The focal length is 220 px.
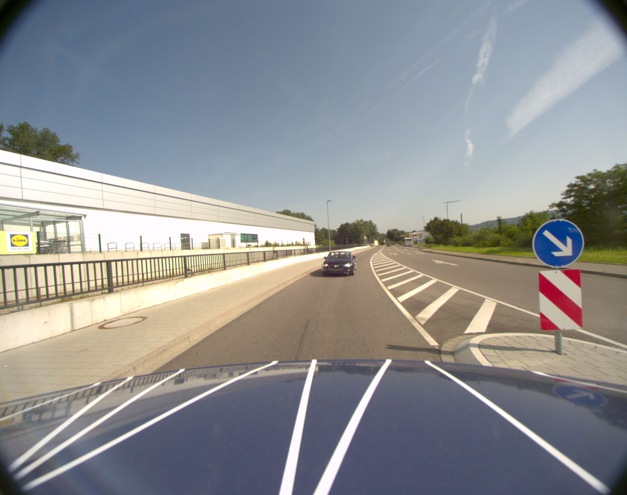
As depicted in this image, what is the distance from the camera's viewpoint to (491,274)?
35.6 feet

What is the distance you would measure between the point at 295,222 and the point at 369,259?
3171 cm

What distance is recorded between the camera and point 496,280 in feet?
30.6

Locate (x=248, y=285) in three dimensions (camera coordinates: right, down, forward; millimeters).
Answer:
(-3129, 1647, 10329)

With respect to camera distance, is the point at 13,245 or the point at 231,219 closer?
the point at 13,245

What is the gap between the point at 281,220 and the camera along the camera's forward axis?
150 ft

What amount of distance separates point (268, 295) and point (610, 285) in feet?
39.3

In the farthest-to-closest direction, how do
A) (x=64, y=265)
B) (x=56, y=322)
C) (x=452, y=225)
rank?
(x=452, y=225), (x=64, y=265), (x=56, y=322)

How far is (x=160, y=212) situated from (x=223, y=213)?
8.76 metres

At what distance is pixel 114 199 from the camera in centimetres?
1920

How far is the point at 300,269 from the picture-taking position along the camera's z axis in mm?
16176

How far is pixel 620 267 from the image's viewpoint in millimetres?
9991

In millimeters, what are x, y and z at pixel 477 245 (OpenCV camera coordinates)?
(24220, -698, 32677)

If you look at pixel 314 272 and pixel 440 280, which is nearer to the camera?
pixel 440 280

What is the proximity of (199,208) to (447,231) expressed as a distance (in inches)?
1790

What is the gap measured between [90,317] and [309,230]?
55864mm

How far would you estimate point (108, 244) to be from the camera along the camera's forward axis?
61.8 ft

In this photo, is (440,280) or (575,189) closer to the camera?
(440,280)

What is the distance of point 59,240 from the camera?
13497mm

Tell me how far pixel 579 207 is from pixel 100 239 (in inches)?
1598

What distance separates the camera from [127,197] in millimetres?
20043

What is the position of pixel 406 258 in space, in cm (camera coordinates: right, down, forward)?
(948, 83, 2279)

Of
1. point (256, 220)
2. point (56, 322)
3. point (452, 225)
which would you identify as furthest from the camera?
point (452, 225)
